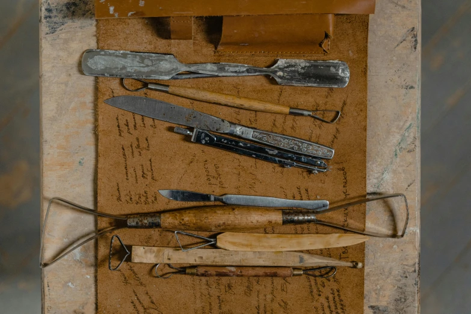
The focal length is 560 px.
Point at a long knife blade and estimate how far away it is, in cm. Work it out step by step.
Position in the image: (215, 124)
Edges: (106, 99), (332, 153)
Size in pixels = sqrt((332 - 106)**2 + (153 - 99)**2) = 232 px
Real size ~ 21.1 cm
Depth = focal length * real size / size in pixels = 560 * 21.1 / 232 = 50.9 cm
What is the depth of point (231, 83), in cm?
51.7
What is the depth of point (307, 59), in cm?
51.7
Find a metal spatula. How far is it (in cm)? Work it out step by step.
Position in the image: (212, 69)
Edges: (82, 62), (349, 74)
Size in pixels = sqrt((349 - 82)**2 + (74 - 62)**2) = 267 px
Real size ~ 24.3 cm
Depth = focal length * real size / size in pixels = 560 * 24.3 / 267 = 51.0 cm
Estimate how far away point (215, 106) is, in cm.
51.8
